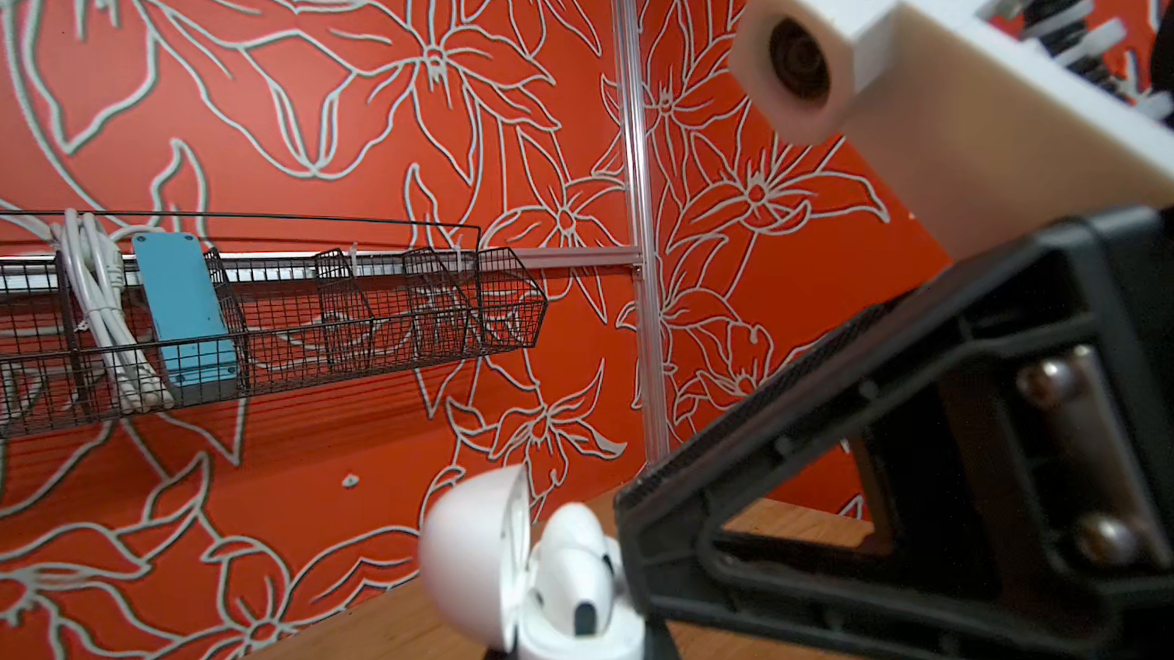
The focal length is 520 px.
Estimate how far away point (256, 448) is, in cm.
60.1
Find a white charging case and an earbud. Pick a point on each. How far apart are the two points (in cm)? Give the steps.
White charging case: at (478, 564), depth: about 7.9 cm
Earbud: at (571, 587), depth: about 8.3 cm
Gap in the image plane: about 1.5 cm
Depth gap = 8.3 - 7.9 = 0.4 cm
Total distance = sqrt(gap in the image plane^2 + depth gap^2) = sqrt(1.5^2 + 0.4^2) = 1.6 cm
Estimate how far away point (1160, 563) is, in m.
0.07
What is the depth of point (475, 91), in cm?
77.7
